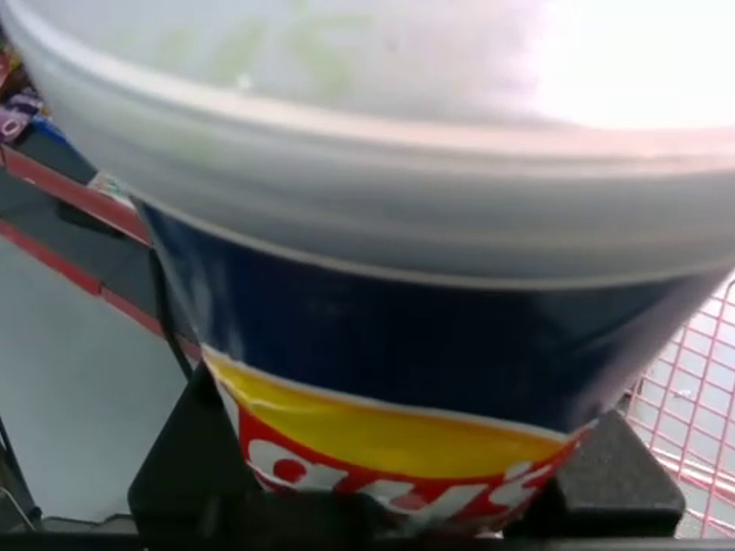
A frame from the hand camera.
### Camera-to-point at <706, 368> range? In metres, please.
0.480 metres or so.

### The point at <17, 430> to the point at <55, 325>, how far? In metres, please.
It's about 0.254 metres.

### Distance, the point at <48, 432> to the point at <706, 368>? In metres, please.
Around 1.190 metres, point to point.

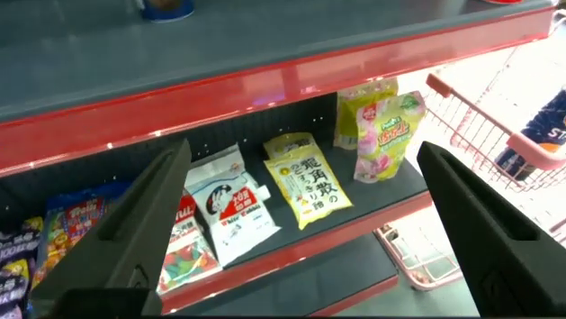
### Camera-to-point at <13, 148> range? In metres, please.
0.232 metres or so.

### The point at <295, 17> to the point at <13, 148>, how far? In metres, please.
It's about 0.295 metres.

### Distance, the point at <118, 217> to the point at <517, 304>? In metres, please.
Around 0.109 metres, point to point.

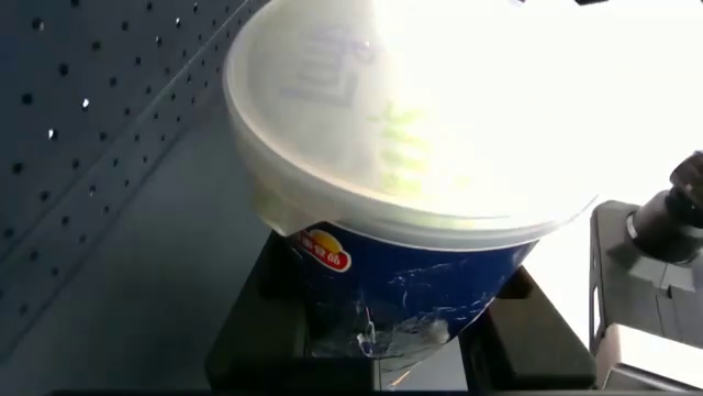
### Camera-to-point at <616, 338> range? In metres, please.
0.384 metres or so.

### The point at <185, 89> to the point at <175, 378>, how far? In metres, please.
It's about 0.237 metres.

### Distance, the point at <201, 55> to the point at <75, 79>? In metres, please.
Around 0.141 metres, point to point.

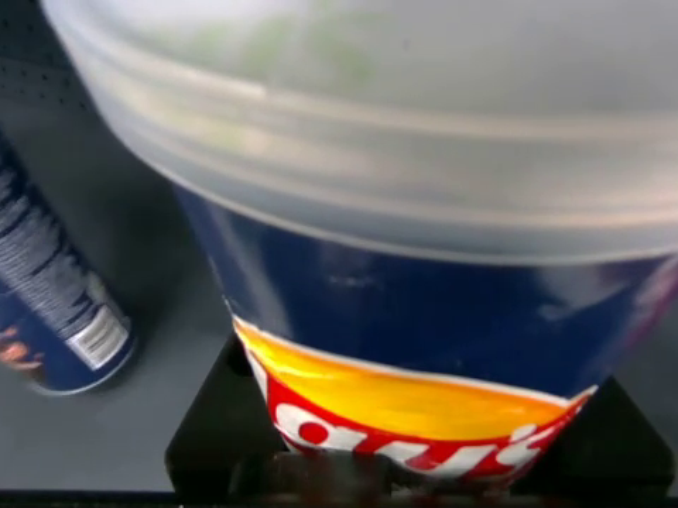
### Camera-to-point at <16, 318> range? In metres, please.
0.191 metres or so.

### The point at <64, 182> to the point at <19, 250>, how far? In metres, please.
It's about 0.236 metres.

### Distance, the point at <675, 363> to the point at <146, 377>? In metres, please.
Around 0.310 metres, point to point.

